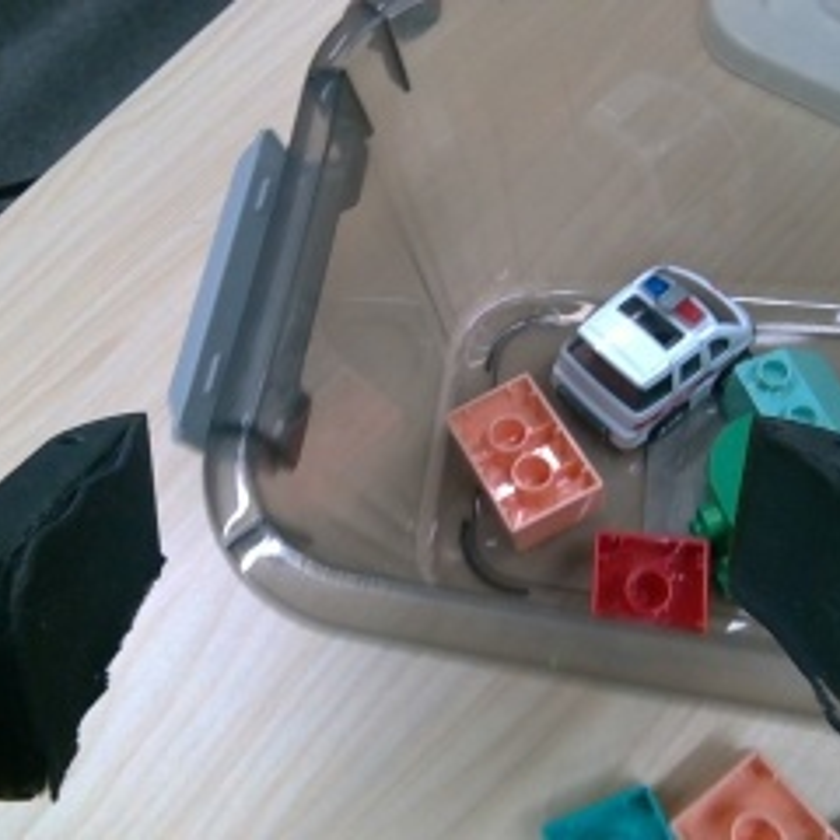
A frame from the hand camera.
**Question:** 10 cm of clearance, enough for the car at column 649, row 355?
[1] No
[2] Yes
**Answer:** 2

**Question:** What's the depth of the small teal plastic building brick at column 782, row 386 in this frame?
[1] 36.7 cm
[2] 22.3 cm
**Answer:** 2

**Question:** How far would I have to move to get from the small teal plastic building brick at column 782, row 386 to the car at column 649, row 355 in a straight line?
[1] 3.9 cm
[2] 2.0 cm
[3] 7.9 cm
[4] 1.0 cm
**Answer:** 1

